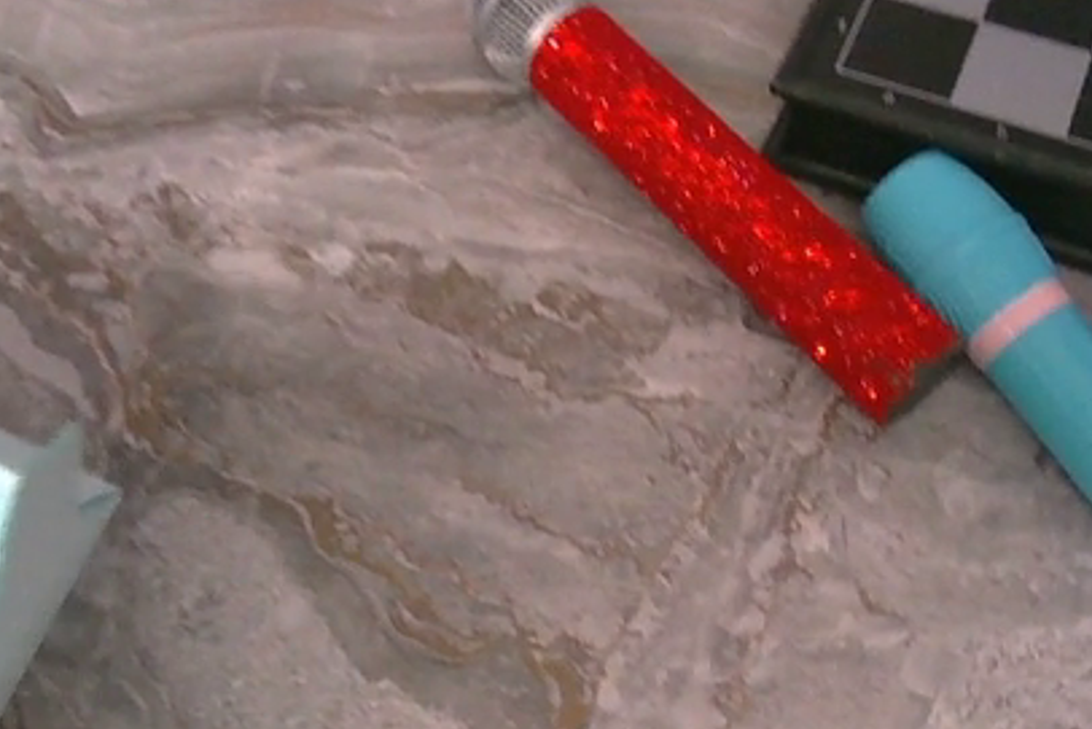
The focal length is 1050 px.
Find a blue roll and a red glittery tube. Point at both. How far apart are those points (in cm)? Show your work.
Blue roll: pixel (940, 224), depth ≈ 33.9 cm
Red glittery tube: pixel (832, 297), depth ≈ 33.8 cm
Offset in the image plane ≈ 4.3 cm
Depth offset = 33.9 - 33.8 = 0.1 cm
Total distance = sqrt(offset in the image plane^2 + depth offset^2) = sqrt(4.3^2 + 0.1^2) = 4.3 cm
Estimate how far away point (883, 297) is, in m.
0.334
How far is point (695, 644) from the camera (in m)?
0.329
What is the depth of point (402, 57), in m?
0.433
